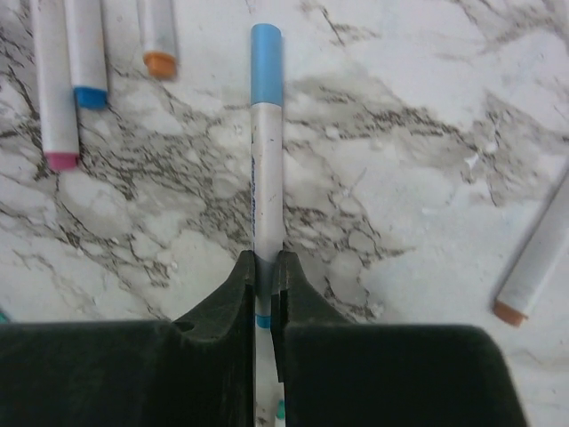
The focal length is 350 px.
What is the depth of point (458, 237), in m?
0.150
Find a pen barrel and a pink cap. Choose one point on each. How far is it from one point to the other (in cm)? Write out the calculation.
Pen barrel: pixel (265, 115), depth ≈ 14.1 cm
Pink cap: pixel (58, 160), depth ≈ 14.4 cm
Gap in the image plane ≈ 8.8 cm
Depth gap = 14.4 − 14.1 = 0.3 cm
Distance = √(gap in the image plane² + depth gap²) = √(8.8² + 0.3²) = 8.8 cm
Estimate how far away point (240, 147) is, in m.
0.149
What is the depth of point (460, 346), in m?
0.033
